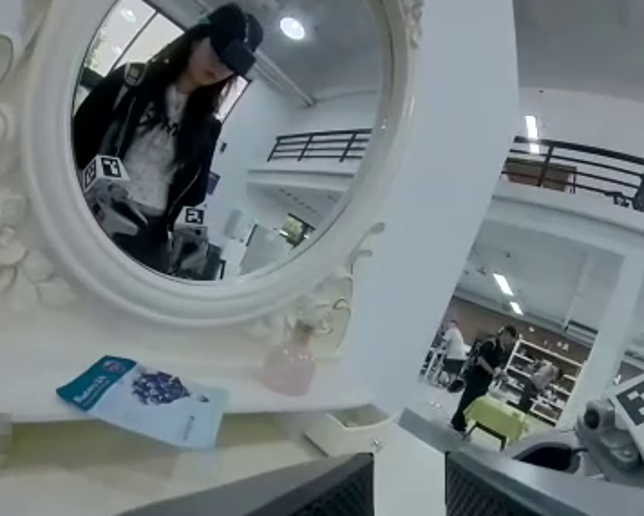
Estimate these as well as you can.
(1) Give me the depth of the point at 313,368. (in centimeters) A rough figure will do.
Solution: 41 cm
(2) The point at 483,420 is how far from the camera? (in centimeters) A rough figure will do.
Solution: 252 cm
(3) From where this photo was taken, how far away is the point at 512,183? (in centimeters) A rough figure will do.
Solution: 259 cm
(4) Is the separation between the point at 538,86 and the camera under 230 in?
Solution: yes
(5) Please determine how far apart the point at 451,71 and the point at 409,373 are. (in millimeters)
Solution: 942 mm
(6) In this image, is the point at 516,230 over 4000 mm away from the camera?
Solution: no
